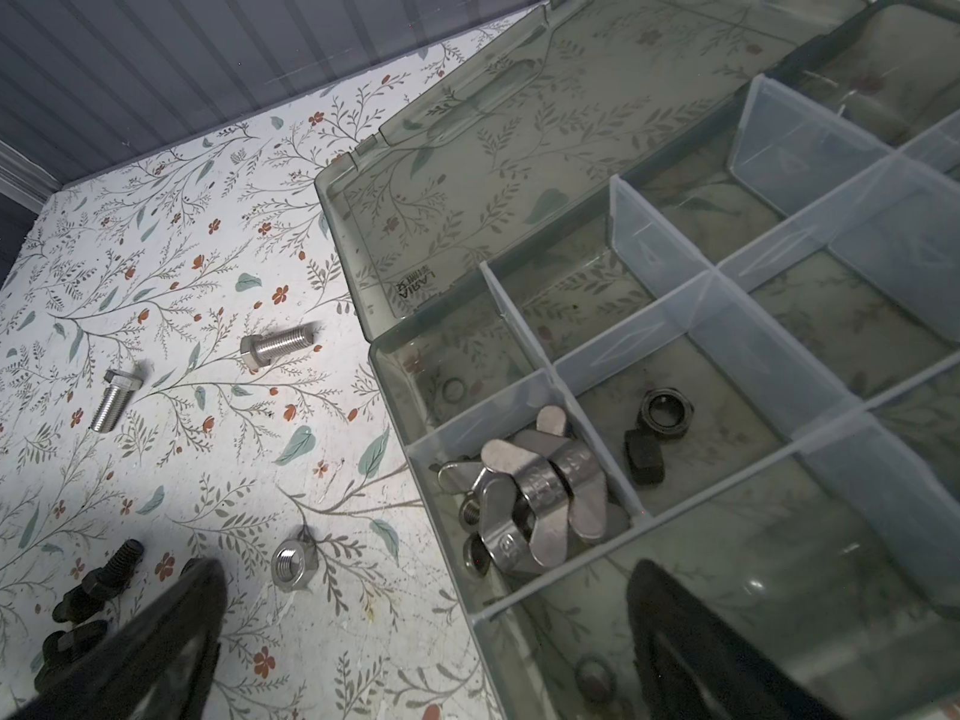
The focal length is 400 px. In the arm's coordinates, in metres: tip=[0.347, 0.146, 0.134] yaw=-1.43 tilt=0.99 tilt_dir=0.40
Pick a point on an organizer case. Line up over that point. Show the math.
Organizer case: pixel (495, 162)
Spot straight below the gripper: (514, 576)
Gap right in the picture ≈ 0.015 m (measured in the arm's xy plane; from this camera angle, the point appears left of the landing spot)
Gap up in the picture ≈ 0.255 m
Picture right, in the arm's axes = (cos(yaw), sin(yaw)) = (cos(-1.43), sin(-1.43)) = (0.140, -0.990)
Picture up, in the arm's axes = (-sin(yaw), cos(yaw)) = (0.990, 0.140)
Move = gap right * picture right + gap up * picture up = 0.015 * (0.140, -0.990) + 0.255 * (0.990, 0.140) = (0.255, 0.021) m
New position = tip + move = (0.347, 0.146) + (0.255, 0.021) = (0.602, 0.167) m
Distance to move = sqrt(0.255^2 + 0.021^2) = 0.256 m
Lined up before the move (within 0.02 m)? 0.256 >= 0.02, so no
